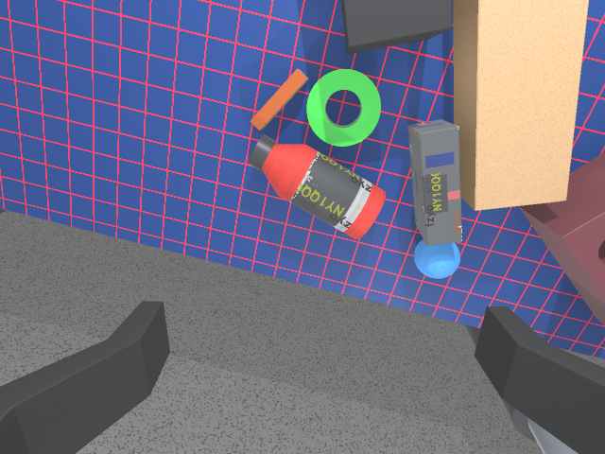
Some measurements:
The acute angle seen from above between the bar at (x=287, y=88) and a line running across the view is 45°.
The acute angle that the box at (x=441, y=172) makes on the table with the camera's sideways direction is 79°.
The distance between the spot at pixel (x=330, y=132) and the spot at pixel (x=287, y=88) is 53 millimeters.
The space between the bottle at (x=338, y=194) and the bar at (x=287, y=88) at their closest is 5 millimeters.
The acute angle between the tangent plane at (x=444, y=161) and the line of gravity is 90°.
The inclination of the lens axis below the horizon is 67°.
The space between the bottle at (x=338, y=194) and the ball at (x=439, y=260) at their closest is 60 millimeters.
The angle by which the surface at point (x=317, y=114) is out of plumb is 90°.
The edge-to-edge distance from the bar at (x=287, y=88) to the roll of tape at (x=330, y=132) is 8 millimeters.
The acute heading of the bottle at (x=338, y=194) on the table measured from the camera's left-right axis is 29°.
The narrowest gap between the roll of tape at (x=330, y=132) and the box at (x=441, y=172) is 29 millimeters.
